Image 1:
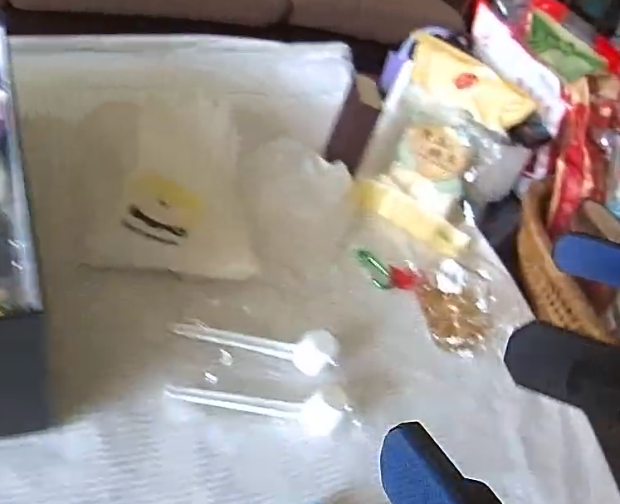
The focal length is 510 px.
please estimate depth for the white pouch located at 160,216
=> 362mm
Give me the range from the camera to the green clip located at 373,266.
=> 450mm
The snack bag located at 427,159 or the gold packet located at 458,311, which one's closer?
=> The gold packet
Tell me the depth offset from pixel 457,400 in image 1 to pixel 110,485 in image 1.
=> -137mm
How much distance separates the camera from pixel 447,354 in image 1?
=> 409mm
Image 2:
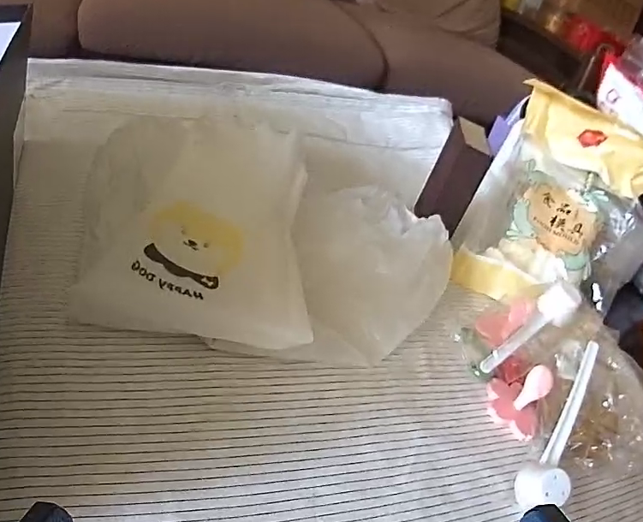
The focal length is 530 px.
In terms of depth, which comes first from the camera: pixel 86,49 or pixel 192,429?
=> Pixel 192,429
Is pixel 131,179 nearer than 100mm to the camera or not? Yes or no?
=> No
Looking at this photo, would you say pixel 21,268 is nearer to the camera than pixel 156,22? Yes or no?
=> Yes
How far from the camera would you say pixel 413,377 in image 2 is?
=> 297mm
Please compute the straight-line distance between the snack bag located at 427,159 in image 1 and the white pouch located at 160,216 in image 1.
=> 262mm
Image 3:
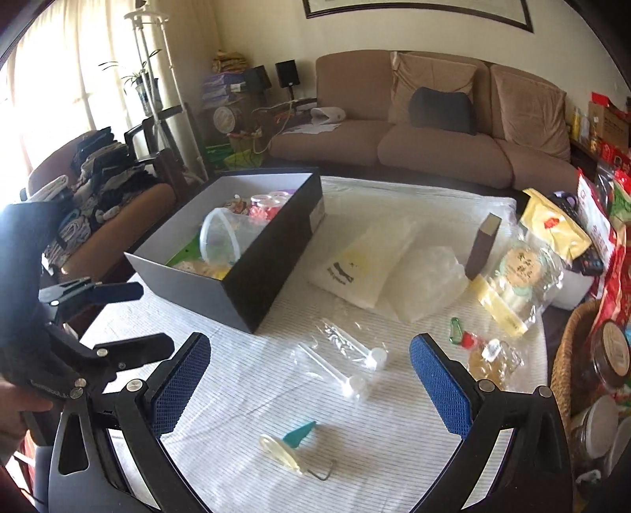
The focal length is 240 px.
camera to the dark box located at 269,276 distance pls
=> 356mm
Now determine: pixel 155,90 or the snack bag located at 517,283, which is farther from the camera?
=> Pixel 155,90
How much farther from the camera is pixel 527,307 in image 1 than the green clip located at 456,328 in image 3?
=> 196mm
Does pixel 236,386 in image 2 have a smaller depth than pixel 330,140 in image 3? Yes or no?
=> Yes
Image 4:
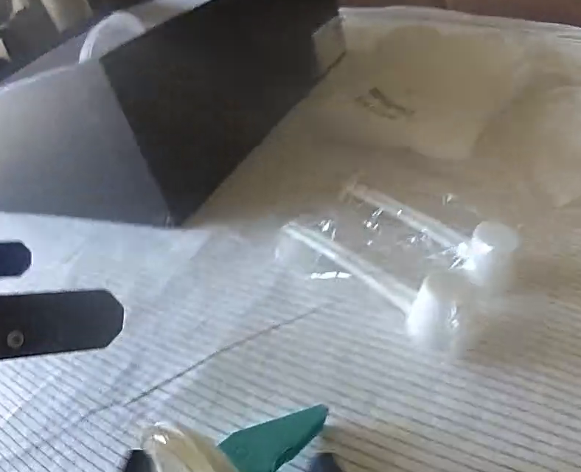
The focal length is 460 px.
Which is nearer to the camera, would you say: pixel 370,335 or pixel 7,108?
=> Pixel 370,335
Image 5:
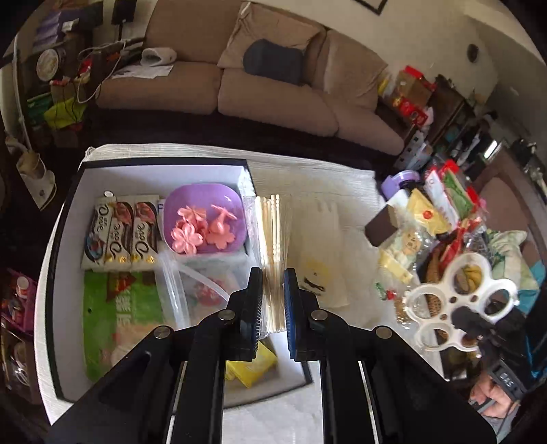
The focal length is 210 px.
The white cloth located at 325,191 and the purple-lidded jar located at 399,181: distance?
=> 273mm
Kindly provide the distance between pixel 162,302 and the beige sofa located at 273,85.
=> 1099mm
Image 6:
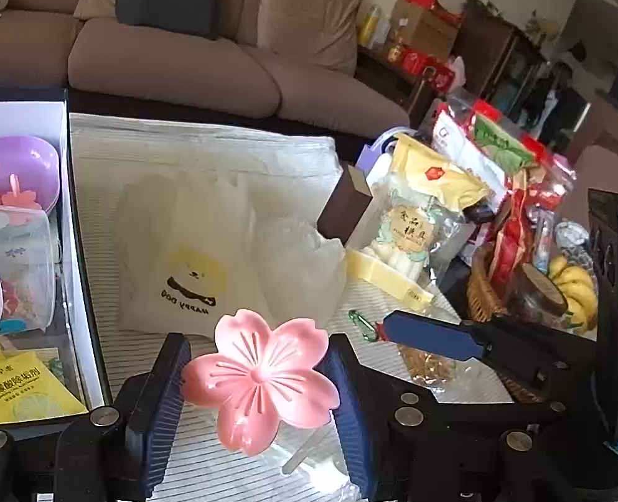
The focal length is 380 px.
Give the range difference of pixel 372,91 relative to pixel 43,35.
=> 728mm
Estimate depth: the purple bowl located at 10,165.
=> 275mm
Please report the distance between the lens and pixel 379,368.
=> 367mm
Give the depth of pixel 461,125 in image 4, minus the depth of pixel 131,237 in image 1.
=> -77mm
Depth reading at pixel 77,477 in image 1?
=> 237mm
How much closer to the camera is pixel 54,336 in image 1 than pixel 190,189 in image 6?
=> 94mm
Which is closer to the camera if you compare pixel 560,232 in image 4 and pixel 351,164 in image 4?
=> Pixel 560,232 in image 4
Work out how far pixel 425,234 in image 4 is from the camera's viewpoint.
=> 229mm
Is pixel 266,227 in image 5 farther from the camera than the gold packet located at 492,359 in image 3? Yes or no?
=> No
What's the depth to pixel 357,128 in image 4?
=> 292mm
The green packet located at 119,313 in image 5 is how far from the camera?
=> 224mm
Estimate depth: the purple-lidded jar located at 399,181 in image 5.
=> 575mm
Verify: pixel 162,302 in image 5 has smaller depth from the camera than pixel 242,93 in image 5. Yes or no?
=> Yes
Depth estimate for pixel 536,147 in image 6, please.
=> 612mm
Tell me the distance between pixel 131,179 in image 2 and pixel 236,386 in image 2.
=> 144mm
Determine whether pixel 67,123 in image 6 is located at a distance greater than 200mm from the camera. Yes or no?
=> Yes
